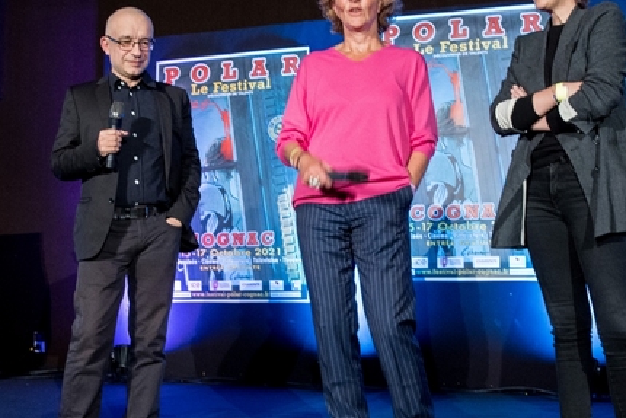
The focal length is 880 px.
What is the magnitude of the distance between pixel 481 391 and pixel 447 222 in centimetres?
103

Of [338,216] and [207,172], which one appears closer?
[338,216]

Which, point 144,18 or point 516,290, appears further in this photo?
point 516,290

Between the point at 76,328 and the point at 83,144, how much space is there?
65 centimetres

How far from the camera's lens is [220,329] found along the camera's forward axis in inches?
231

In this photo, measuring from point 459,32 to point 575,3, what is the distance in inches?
114

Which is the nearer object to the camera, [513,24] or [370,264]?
[370,264]

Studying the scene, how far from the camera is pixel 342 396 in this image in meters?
2.58

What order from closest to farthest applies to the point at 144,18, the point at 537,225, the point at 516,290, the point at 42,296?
the point at 537,225
the point at 144,18
the point at 516,290
the point at 42,296

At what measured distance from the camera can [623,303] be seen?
2287 mm

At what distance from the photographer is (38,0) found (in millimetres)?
6650

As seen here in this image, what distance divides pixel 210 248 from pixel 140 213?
267 cm

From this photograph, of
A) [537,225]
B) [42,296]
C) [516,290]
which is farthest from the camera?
[42,296]

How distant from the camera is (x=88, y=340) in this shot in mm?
3094

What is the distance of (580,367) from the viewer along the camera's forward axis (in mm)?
2418

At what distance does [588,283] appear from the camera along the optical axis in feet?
7.78

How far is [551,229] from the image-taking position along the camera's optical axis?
7.97 ft

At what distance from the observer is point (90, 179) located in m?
3.19

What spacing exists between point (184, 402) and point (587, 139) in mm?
3129

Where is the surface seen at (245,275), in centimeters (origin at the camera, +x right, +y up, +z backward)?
(-44, -44, -577)

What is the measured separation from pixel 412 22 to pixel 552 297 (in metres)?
3.33

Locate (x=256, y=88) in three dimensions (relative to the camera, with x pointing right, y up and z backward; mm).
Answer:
(-359, 778, -5783)

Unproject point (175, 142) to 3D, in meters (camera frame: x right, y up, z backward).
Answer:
(-0.51, 0.25, -3.34)
